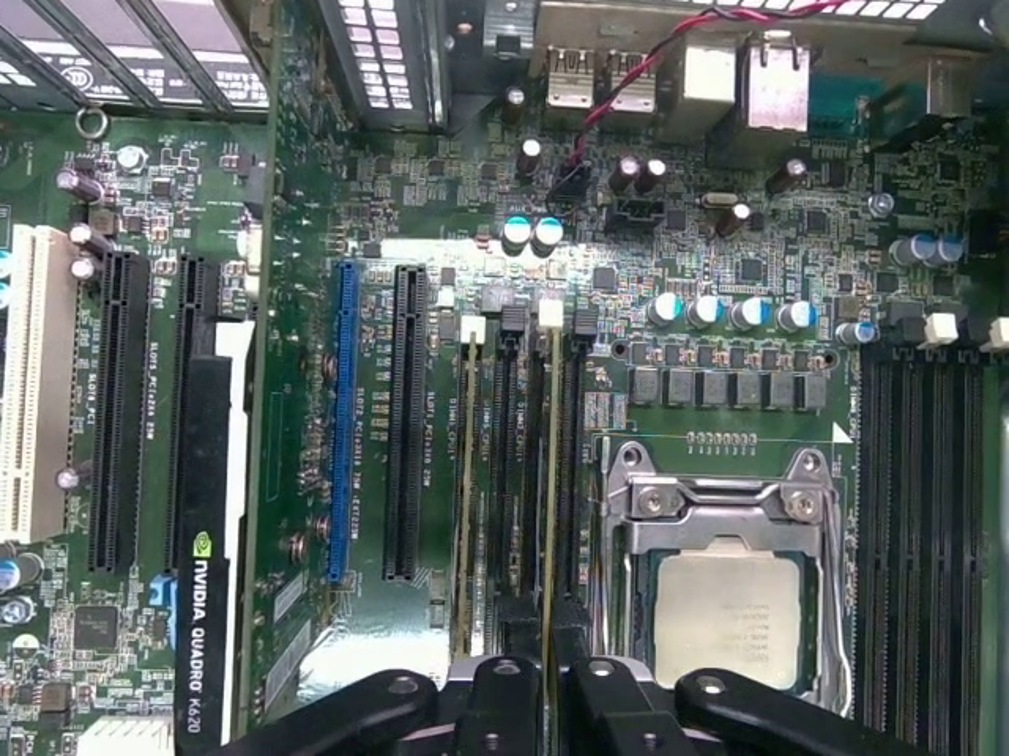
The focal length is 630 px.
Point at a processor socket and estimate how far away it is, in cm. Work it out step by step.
Position in the image: (727, 616)
Edges: (592, 570), (843, 581)
Apparent span = √((843 - 592)² + (581 - 570)²) = 251 px
Physical span ≈ 7.6 cm
Distance from the camera = focal length · physical span / apparent span = 630 · 7.6 / 251 = 19.1 cm
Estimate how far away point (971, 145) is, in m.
0.20
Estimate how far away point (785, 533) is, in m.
0.18
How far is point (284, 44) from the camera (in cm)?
11.8
